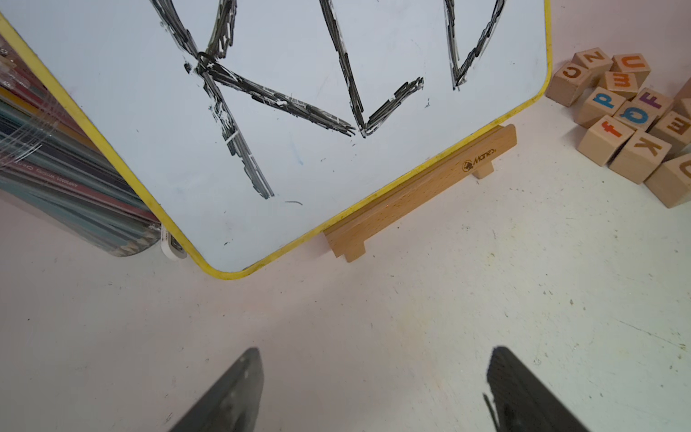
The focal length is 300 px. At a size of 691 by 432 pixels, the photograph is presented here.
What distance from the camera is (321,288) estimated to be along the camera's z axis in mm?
282

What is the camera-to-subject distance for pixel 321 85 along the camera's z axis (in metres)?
0.207

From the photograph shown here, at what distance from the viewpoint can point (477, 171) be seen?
29.2cm

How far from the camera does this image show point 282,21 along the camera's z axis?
0.184 meters

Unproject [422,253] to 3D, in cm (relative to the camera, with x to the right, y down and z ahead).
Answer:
(7.1, 3.1, 27.7)

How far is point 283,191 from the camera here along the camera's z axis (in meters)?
0.230

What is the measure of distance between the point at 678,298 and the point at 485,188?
0.540 feet

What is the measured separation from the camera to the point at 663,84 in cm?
30.5

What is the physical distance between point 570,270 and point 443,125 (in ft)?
0.513

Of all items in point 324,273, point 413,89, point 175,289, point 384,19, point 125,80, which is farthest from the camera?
point 175,289

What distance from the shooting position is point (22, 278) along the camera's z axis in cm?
35.9

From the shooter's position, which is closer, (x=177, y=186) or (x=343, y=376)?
(x=177, y=186)

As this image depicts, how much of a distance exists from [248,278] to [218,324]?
0.142 feet

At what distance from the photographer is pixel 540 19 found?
0.239 m

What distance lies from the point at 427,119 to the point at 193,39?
17.0 centimetres

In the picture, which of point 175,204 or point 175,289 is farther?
point 175,289

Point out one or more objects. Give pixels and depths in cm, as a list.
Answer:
- wooden stand (419,199): 25.0 cm

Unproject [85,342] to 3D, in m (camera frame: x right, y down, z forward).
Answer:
(-0.231, 0.105, 0.307)
